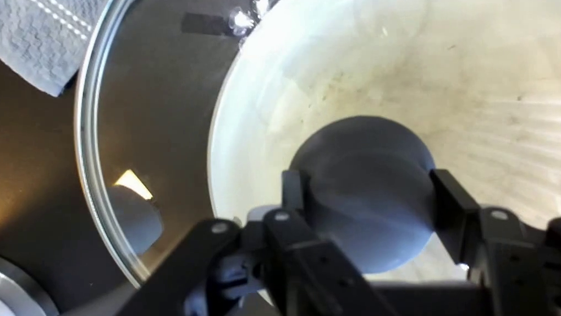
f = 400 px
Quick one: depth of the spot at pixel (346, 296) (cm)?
8.3cm
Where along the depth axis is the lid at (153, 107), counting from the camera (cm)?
30.7cm
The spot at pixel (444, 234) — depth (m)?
0.149m
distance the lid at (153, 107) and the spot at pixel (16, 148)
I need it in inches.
4.7in
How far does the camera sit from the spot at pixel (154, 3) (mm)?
281mm
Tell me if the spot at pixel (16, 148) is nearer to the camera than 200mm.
no
